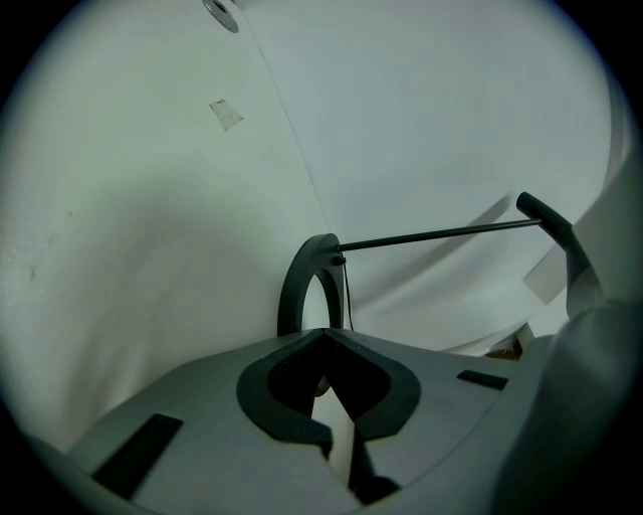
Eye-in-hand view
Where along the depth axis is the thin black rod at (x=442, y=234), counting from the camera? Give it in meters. 0.170 meters
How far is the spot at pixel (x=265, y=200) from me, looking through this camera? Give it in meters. 0.110 meters
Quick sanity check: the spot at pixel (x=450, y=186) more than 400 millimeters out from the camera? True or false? False
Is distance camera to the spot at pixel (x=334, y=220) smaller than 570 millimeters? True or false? True
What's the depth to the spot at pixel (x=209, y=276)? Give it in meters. 0.059 meters
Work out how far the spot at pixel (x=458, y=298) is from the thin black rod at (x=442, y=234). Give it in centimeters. 36.3 centimeters
